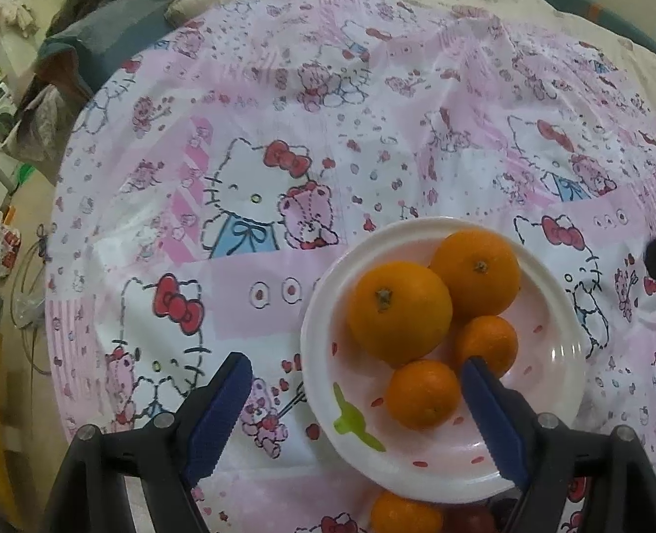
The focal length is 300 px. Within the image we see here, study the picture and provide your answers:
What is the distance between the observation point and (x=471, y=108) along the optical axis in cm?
30.2

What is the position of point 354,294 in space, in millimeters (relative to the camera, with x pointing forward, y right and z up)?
(177, 16, -16)

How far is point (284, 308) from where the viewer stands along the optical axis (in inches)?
7.87

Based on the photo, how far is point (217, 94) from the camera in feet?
0.916

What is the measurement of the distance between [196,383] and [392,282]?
0.446 feet

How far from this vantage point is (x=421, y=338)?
15.9 cm

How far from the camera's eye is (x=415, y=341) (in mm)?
159

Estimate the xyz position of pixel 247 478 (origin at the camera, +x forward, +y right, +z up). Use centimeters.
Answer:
(14.7, -5.2, -12.7)

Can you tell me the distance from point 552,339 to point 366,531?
0.185 meters

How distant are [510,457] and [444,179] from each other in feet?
0.799

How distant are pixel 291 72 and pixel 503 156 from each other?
0.252 meters

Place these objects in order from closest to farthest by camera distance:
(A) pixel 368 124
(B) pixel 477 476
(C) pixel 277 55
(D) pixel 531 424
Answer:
(D) pixel 531 424, (B) pixel 477 476, (A) pixel 368 124, (C) pixel 277 55

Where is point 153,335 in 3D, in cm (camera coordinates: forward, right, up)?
(18.2, -12.1, -4.6)

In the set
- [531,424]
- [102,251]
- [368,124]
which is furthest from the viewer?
[368,124]

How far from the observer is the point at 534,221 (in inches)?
8.81

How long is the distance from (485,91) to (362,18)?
0.281 meters

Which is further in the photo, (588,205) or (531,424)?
(588,205)

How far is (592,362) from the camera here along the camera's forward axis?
161 millimetres

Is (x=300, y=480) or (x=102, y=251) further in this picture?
(x=102, y=251)

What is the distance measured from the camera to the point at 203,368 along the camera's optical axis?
0.572 ft

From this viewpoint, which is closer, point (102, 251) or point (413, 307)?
point (413, 307)

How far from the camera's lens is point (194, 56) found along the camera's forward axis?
31.9 centimetres

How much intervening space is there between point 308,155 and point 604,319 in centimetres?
30.0
